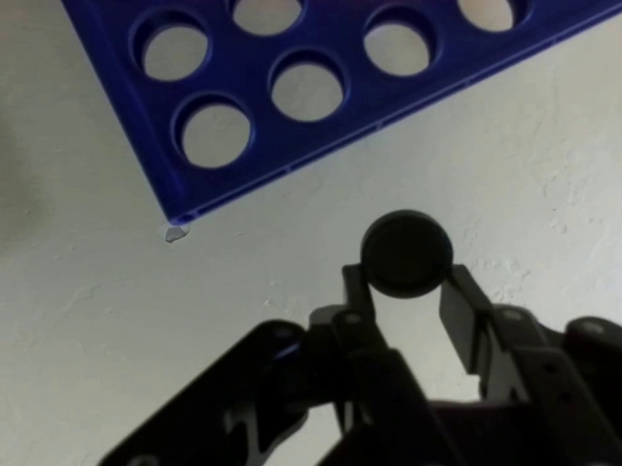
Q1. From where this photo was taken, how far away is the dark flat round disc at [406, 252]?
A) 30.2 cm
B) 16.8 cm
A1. B

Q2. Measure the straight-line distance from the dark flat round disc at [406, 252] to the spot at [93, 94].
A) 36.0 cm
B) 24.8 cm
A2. B

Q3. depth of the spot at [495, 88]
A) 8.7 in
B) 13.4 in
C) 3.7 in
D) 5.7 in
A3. B

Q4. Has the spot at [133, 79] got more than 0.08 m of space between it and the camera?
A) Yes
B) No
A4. A

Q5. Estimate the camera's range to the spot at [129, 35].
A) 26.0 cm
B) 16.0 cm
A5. B

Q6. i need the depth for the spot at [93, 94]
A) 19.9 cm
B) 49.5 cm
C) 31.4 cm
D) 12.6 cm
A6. C

